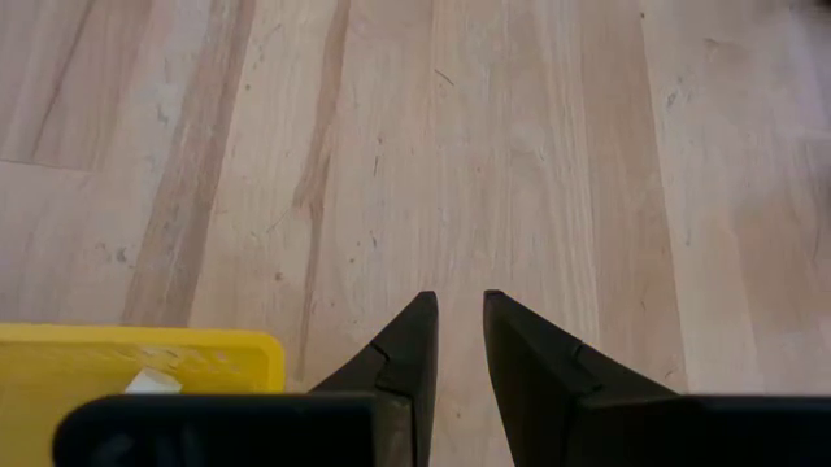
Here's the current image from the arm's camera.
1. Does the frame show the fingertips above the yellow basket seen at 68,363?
yes
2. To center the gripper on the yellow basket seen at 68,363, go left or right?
left
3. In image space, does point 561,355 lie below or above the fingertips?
below
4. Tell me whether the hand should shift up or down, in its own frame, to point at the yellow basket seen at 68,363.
down
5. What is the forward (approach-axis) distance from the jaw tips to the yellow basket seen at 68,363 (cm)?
1.4 cm
